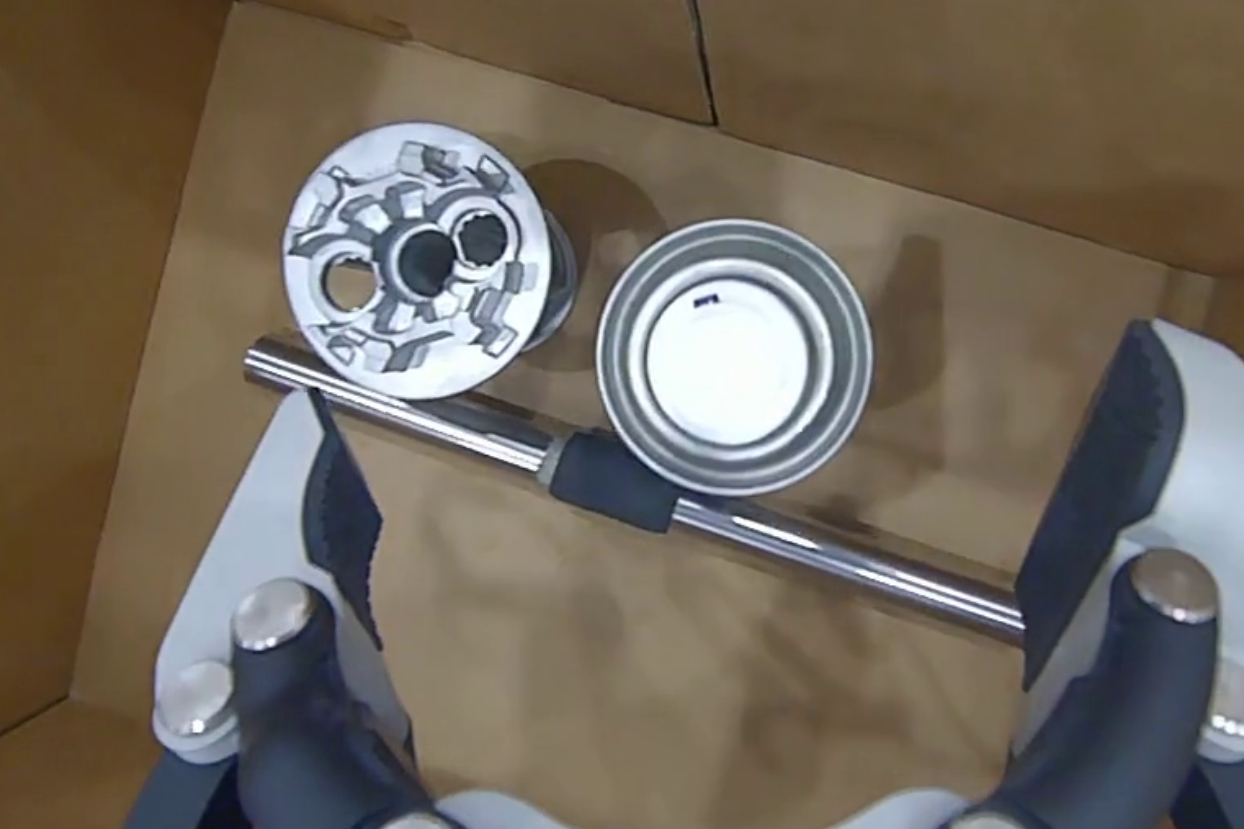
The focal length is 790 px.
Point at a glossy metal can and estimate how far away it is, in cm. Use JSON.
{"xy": [734, 380], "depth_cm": 11.2}
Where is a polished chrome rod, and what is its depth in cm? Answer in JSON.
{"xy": [847, 558], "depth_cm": 20.5}
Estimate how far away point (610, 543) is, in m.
0.223
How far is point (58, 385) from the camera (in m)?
0.203
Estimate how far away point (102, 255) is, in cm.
20.6
